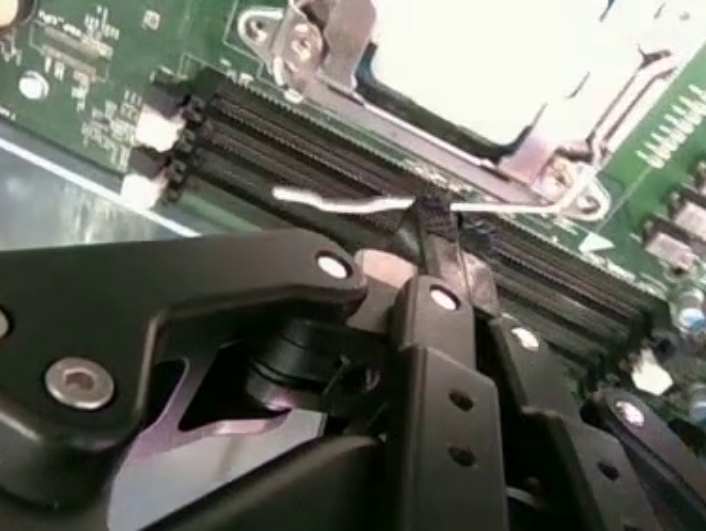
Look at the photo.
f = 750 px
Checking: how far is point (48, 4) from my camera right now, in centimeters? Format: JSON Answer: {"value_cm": 19.4}
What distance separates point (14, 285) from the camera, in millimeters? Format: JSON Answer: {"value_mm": 80}
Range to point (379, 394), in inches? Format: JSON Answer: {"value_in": 4.1}
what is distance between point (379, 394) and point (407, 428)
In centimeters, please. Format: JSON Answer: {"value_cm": 2.2}
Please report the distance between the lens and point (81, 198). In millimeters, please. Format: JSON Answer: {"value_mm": 214}
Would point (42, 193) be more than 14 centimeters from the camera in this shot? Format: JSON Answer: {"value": true}
